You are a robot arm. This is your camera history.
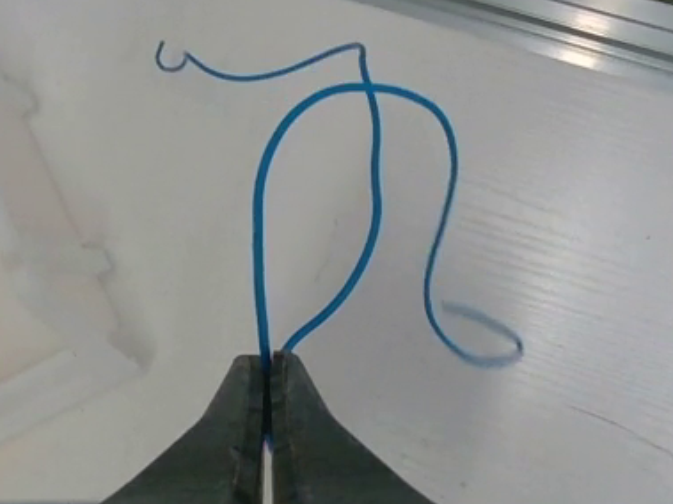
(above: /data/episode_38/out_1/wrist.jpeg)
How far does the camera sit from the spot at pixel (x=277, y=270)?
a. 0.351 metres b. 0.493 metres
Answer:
a
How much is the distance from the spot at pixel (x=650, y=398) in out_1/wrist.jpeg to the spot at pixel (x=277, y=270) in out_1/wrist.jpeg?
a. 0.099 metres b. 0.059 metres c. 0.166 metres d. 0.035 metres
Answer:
c
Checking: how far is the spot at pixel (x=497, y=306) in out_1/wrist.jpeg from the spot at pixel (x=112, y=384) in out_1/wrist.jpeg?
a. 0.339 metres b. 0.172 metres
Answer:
b
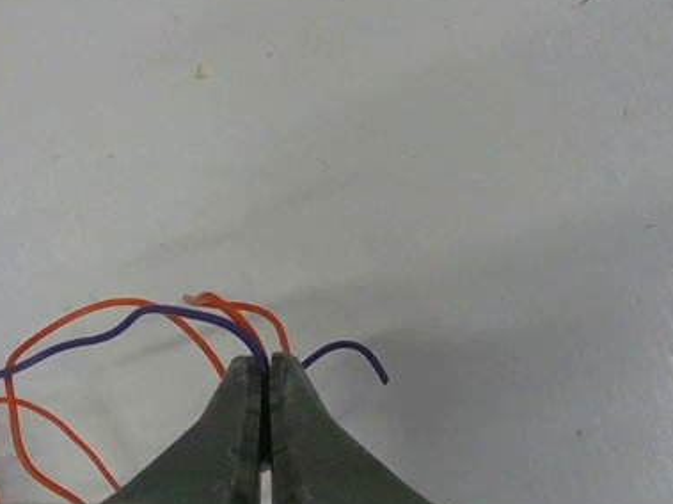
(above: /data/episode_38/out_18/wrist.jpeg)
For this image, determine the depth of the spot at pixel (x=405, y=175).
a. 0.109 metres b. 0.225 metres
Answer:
b
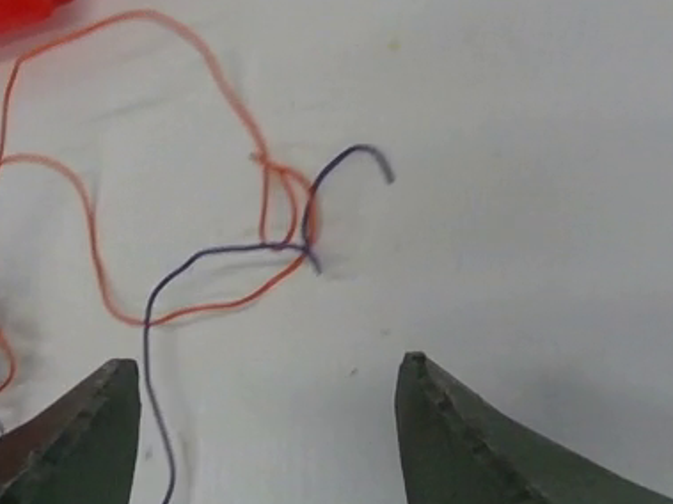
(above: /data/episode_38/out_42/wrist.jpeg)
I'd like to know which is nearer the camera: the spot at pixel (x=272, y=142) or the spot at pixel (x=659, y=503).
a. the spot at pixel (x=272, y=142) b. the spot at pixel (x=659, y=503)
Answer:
b
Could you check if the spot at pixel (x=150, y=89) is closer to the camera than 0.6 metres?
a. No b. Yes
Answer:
b
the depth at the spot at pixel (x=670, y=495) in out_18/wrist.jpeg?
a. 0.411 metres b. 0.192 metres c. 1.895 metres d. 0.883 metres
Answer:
b
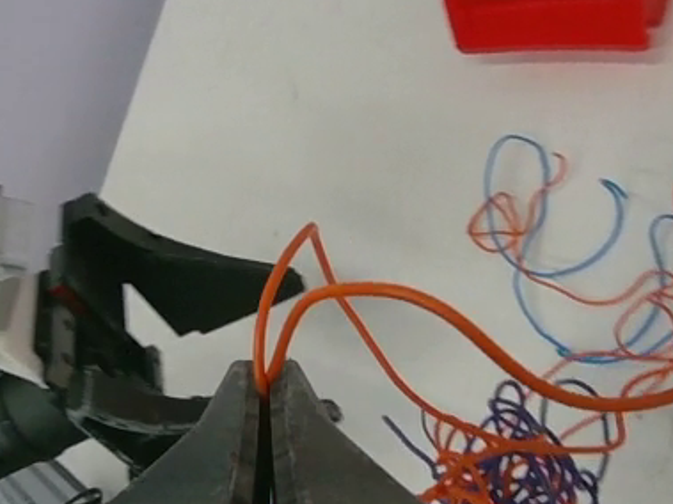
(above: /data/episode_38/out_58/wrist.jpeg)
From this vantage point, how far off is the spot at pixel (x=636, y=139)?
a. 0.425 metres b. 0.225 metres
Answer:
a
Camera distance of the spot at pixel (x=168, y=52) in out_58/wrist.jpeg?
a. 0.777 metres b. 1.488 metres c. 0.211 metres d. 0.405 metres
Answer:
a
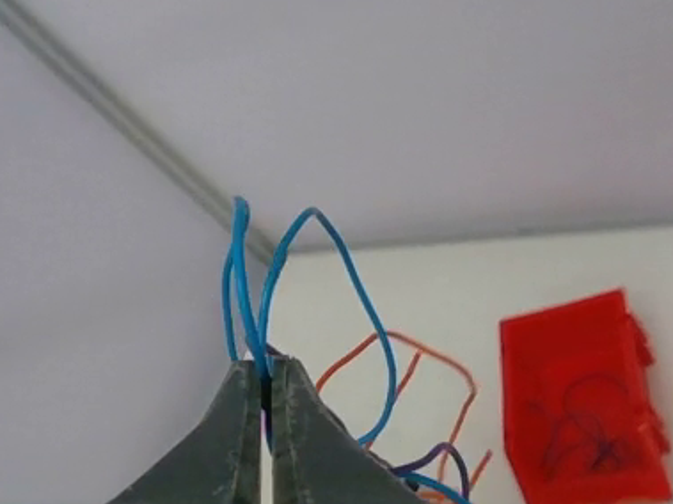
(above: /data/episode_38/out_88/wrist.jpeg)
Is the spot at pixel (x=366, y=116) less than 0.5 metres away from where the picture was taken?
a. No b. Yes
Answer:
a
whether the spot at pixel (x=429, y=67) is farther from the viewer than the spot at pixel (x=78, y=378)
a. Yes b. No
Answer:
b
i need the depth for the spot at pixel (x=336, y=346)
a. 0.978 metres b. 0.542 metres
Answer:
a
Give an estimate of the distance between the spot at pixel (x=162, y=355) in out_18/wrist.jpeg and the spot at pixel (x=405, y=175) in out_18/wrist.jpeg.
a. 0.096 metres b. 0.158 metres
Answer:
a
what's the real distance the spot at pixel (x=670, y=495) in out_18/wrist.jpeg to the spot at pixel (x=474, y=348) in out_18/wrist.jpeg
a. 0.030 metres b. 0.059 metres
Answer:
b
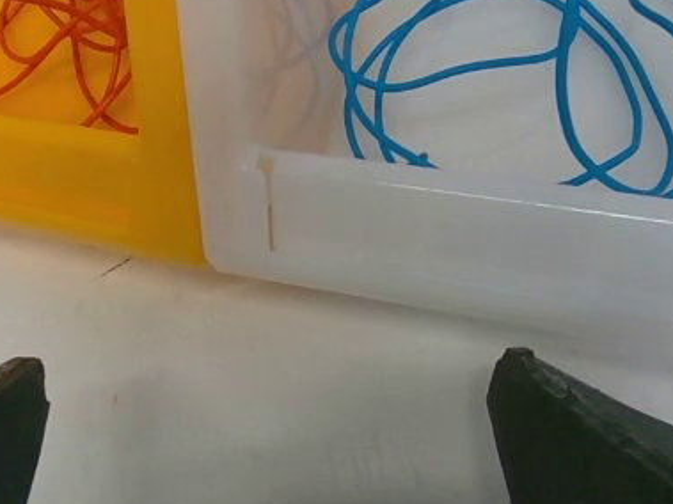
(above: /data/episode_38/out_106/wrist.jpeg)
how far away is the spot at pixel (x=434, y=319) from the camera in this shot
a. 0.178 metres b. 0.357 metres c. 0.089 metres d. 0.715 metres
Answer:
a
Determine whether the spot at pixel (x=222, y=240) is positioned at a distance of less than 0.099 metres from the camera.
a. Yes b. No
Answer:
b
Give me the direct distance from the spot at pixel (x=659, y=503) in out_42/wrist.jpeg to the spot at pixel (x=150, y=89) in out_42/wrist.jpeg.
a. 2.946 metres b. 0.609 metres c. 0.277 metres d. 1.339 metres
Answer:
c
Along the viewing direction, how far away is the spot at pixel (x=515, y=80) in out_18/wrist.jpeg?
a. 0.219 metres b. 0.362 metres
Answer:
a
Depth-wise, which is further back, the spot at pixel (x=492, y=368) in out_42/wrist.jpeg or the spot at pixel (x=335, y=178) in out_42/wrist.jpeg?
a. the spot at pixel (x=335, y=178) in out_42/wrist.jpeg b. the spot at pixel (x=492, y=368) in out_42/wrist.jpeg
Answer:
a
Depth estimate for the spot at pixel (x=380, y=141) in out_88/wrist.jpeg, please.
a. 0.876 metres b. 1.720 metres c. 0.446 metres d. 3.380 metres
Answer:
a
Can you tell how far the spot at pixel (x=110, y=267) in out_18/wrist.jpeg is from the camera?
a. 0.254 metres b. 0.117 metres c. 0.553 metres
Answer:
a
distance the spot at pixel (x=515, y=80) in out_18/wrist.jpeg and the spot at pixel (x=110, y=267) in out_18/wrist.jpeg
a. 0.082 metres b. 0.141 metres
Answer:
b
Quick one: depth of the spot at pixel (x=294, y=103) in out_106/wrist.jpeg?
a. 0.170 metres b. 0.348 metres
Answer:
a
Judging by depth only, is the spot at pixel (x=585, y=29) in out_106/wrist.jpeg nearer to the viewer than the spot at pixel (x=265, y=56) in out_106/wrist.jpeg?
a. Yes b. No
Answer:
b
